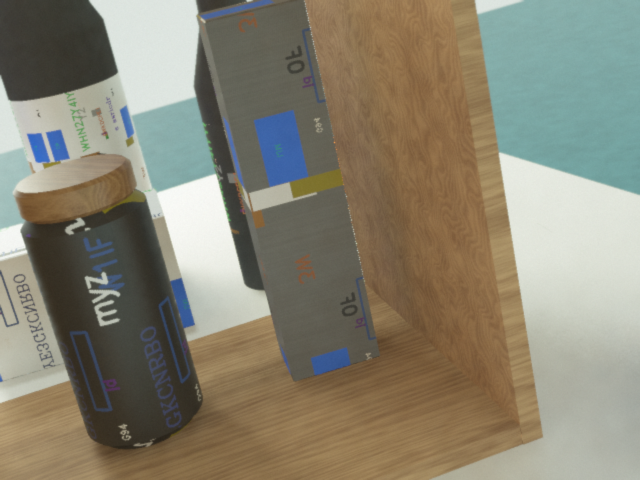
The depth of the spot at pixel x=514, y=394 is 43.8 cm.
Out of the box located at x=290, y=182 and the spot at pixel x=260, y=288, closest to the camera is the box located at x=290, y=182.
Looking through the camera, the jar located at x=109, y=300 is about 46.1 cm away.
